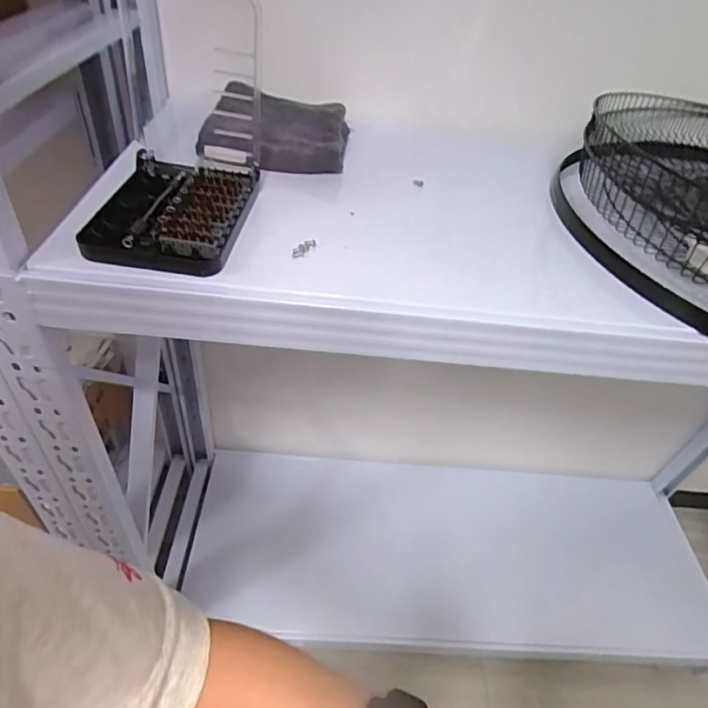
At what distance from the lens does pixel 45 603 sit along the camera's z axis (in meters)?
0.266

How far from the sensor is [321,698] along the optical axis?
0.328 metres

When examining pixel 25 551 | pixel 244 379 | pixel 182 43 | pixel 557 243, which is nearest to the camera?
pixel 25 551

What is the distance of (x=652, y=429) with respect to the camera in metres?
1.166

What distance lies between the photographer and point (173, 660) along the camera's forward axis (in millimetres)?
328

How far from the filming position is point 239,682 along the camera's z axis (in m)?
0.336

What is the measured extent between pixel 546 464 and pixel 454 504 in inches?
11.50

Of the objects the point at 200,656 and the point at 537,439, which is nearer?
the point at 200,656

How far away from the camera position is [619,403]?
3.701 ft

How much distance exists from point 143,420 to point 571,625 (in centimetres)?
99.5

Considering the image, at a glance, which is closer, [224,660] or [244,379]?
[224,660]

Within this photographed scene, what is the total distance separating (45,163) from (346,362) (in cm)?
60.5

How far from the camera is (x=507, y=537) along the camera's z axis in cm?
115.9

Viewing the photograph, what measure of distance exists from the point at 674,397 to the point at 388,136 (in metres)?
0.887

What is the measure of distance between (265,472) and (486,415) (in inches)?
20.93

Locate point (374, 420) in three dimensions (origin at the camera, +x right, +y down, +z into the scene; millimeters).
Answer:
(47, 152, 1137)

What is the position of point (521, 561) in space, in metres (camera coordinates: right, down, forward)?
(0.384, 0.476, 1.142)

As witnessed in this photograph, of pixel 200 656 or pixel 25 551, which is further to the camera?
pixel 200 656

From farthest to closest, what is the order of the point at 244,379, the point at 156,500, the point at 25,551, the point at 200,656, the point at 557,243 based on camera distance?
the point at 156,500
the point at 244,379
the point at 557,243
the point at 200,656
the point at 25,551

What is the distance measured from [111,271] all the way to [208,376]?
2.327 feet

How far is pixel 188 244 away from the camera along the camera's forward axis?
39.0 centimetres

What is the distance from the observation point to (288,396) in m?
1.094

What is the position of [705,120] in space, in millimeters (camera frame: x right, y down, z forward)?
(491, -326, 695)
